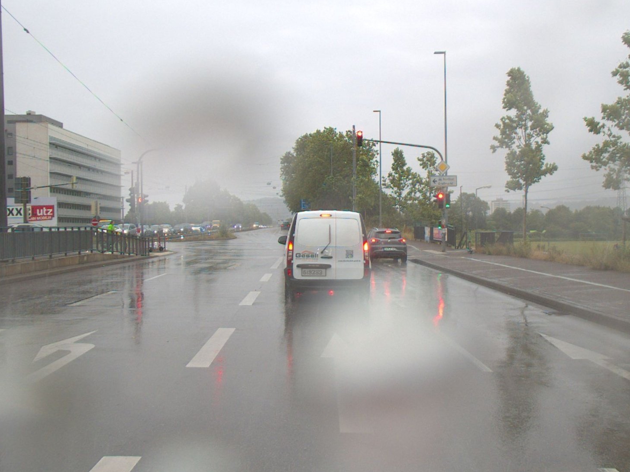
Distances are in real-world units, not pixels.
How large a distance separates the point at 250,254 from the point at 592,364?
736 cm

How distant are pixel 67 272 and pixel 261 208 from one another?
1094 centimetres

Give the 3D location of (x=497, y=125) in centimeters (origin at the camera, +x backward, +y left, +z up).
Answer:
(-3296, -870, 502)

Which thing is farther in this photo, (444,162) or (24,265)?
(444,162)

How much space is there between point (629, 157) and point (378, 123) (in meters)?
19.8

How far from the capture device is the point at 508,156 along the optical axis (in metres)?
33.2

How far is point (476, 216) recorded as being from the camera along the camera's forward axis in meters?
39.1

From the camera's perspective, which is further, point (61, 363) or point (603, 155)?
point (603, 155)

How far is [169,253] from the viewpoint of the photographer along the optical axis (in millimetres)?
39181

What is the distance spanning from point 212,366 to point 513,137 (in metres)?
27.9

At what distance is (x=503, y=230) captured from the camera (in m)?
39.9

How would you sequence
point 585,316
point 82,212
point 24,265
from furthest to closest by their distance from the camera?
point 82,212, point 24,265, point 585,316

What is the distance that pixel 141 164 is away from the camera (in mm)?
35976

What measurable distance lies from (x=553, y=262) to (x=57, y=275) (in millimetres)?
16101

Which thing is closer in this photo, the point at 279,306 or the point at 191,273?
the point at 279,306

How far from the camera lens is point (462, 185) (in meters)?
39.1

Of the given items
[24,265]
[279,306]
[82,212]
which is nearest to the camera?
[279,306]

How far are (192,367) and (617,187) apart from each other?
707 inches

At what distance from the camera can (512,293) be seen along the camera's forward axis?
52.7 feet

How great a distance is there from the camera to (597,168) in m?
22.0

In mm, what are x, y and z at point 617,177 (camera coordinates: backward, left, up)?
(-21621, -9528, 1756)

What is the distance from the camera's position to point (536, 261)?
24489 mm

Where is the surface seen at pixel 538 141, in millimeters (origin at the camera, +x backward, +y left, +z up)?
(-33274, -10810, 4358)
